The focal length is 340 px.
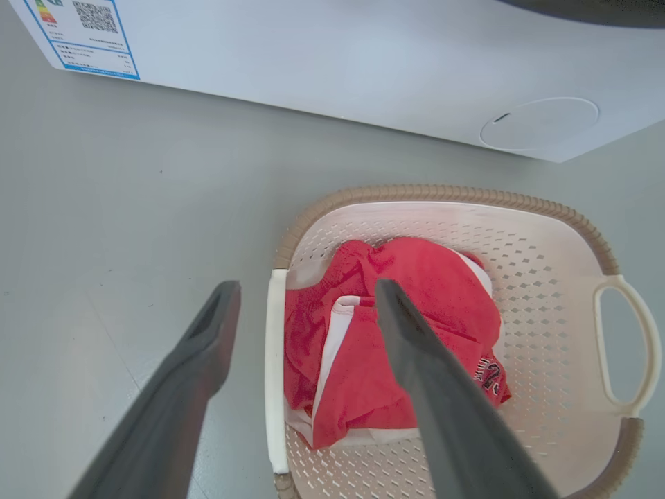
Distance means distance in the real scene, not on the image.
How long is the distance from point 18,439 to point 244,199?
27.0 centimetres

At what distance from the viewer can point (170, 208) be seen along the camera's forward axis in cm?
31.2

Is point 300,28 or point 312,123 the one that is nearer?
point 300,28

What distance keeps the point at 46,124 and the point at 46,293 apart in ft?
0.525

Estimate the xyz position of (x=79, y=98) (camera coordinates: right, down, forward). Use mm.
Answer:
(-247, -148, 304)

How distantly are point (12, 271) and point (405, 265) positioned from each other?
0.340m

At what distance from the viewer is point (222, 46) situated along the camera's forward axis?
0.256 m

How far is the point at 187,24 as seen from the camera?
234mm

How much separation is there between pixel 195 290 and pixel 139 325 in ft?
0.182

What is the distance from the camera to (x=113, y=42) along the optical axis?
251 millimetres

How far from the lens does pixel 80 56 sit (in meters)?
0.265

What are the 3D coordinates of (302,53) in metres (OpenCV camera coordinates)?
(-0.025, -0.157, 0.264)

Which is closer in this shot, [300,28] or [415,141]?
[300,28]

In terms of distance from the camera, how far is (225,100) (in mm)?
339

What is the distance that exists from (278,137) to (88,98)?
0.617 ft

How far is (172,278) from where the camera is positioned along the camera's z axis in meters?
0.301

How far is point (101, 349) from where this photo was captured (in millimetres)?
277

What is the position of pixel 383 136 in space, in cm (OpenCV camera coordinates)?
(5.5, -12.6, 37.6)

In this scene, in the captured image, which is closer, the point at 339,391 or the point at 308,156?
the point at 339,391

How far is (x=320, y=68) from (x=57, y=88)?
0.256 m

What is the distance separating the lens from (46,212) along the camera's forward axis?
0.286 m
